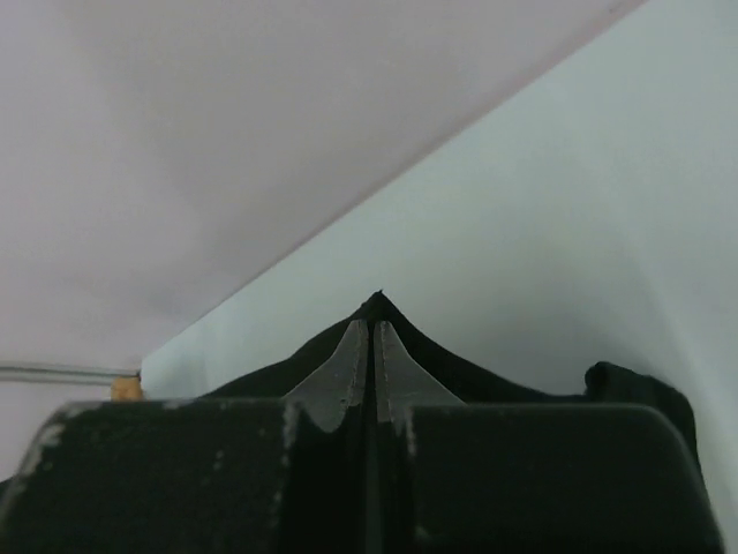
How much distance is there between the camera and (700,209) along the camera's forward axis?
0.36 m

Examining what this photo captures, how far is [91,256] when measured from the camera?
60.7cm

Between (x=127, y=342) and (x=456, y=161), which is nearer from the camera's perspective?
(x=456, y=161)

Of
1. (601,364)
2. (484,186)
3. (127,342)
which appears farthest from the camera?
(127,342)

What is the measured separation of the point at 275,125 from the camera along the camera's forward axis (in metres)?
0.49

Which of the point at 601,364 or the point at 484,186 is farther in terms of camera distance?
the point at 484,186

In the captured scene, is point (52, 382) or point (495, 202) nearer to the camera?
point (495, 202)

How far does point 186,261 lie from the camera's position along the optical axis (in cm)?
65.7

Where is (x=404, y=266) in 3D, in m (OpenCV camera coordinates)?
(0.037, -0.018, 0.560)

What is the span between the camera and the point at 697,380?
33.6 cm

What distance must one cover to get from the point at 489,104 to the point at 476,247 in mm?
172

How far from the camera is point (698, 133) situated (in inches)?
14.96

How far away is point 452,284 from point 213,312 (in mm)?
508

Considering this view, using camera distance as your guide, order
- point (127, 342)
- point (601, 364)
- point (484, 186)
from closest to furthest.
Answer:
point (601, 364), point (484, 186), point (127, 342)

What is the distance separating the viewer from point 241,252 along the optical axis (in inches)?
26.27

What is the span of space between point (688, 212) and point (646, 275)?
6.0 centimetres

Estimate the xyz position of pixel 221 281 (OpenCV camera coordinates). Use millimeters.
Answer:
(-243, 1, 719)

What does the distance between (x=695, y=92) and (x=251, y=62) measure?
401 millimetres

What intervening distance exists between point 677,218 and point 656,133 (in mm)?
86

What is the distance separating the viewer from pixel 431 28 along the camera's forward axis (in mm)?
433

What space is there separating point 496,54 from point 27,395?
1.02m

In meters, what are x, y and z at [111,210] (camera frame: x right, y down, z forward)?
(-0.320, -0.085, 0.544)

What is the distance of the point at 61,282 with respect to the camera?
0.64m
